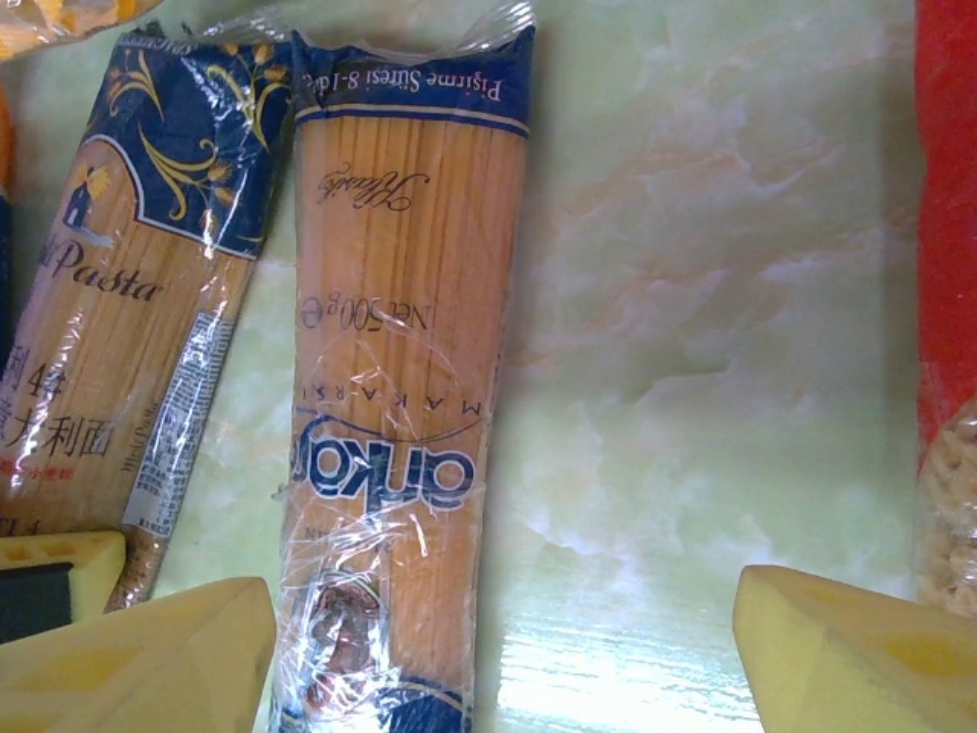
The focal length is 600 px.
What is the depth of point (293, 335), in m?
0.216
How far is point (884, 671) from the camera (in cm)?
6.1
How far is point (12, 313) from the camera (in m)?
0.268
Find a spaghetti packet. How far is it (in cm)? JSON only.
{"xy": [408, 141], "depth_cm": 16.9}
